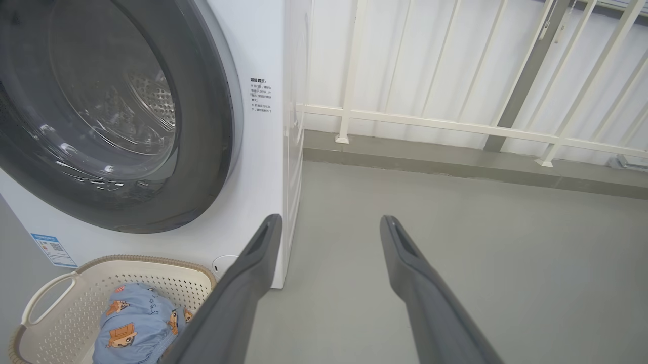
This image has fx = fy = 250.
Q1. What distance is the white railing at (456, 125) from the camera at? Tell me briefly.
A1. About 44.6 in from the camera.

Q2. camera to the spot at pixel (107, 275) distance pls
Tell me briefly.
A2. About 19.2 in from the camera.

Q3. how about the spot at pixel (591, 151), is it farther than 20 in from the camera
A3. yes

